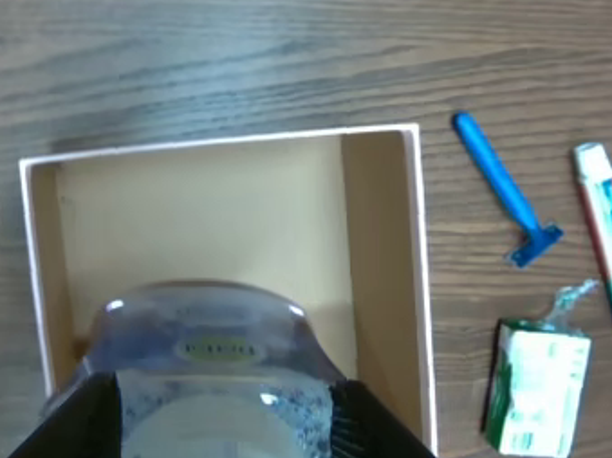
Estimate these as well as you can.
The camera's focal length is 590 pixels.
Measured from the camera, the spot at (403, 164) is 11.5 inches away.
From where the picture was taken, the spot at (217, 44) is about 14.0 inches away.
Of the spot at (190, 38) and the spot at (35, 170), the one in front from the camera's view is the spot at (35, 170).
In this image, the depth of the spot at (239, 116) is roughly 14.4 inches.
